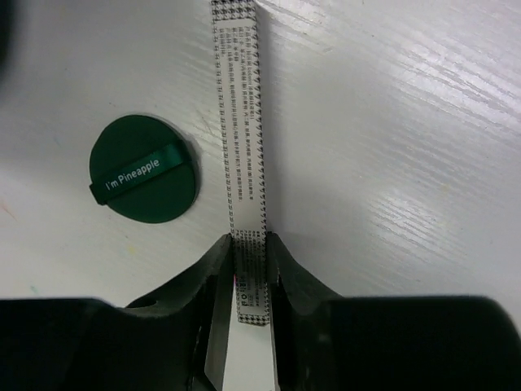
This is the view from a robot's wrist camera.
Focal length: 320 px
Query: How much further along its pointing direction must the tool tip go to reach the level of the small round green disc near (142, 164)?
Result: 2.3 centimetres.
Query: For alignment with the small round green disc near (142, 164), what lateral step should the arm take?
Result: Left 4.9 centimetres.
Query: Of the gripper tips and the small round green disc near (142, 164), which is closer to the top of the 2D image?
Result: The small round green disc near (142, 164).
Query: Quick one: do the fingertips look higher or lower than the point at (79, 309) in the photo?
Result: Higher.
